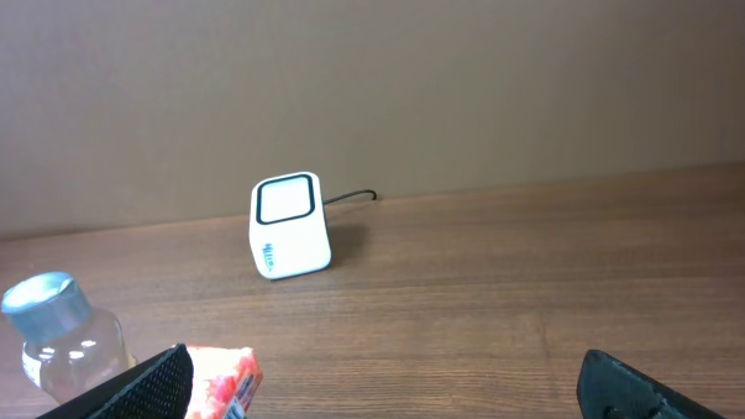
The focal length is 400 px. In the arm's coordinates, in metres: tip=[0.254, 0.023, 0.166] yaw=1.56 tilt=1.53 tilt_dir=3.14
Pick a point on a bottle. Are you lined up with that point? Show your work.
Bottle: pixel (62, 334)
Spot straight below the gripper: below the picture
Error right in the picture ~ -0.175 m
Error up in the picture ~ 0.084 m
Picture right, in the arm's axes = (cos(yaw), sin(yaw)) = (cos(1.56), sin(1.56)) = (0.011, 1.000)
Picture up, in the arm's axes = (-sin(yaw), cos(yaw)) = (-1.000, 0.011)
Move = error right * picture right + error up * picture up = -0.175 * (0.011, 1.000) + 0.084 * (-1.000, 0.011) = (-0.086, -0.174) m
Target = tip + move = (0.254, 0.023) + (-0.086, -0.174) = (0.168, -0.151) m
Length of the move = sqrt((-0.086)**2 + (-0.174)**2) = 0.194 m
Lined up (within 0.02 m)? 0.194 >= 0.02, so no
